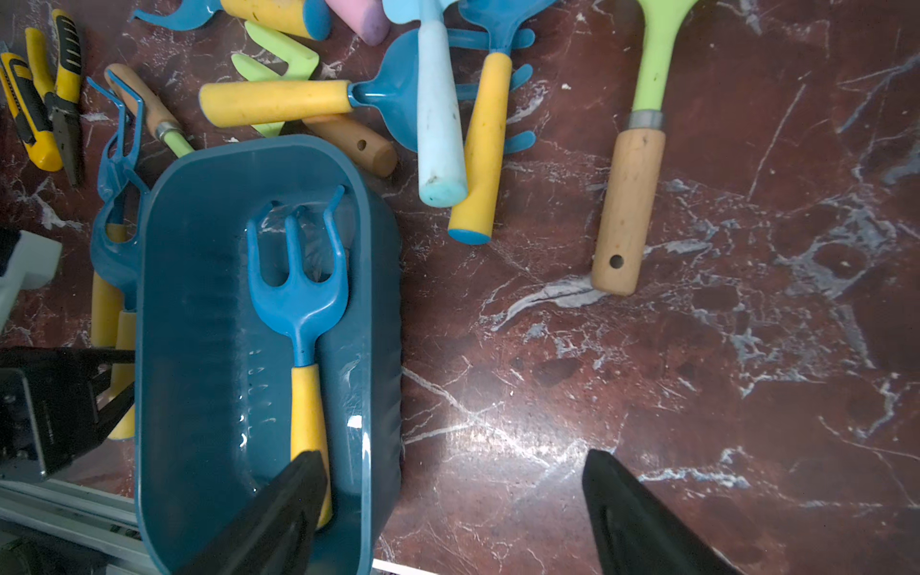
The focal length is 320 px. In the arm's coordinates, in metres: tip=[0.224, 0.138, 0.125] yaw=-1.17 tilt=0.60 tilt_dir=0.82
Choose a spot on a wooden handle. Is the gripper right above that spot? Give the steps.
Wooden handle: pixel (630, 184)
Going straight down, the gripper lands at: (501, 382)
Offset right in the image ~ 0.070 m
Offset up in the image ~ 0.104 m
Image right, in the arm's axes = (cos(yaw), sin(yaw)) = (cos(-1.17), sin(-1.17)) = (0.390, -0.921)
Image up, in the arm's axes = (-sin(yaw), cos(yaw)) = (0.921, 0.390)
Move = offset right * image right + offset up * image up = 0.070 * (0.390, -0.921) + 0.104 * (0.921, 0.390) = (0.123, -0.024) m
Target = tip + move = (0.224, 0.138) + (0.123, -0.024) = (0.347, 0.114) m
Distance to move = sqrt(0.123**2 + (-0.024)**2) = 0.125 m
Lined up (within 0.02 m)? 0.125 >= 0.02, so no
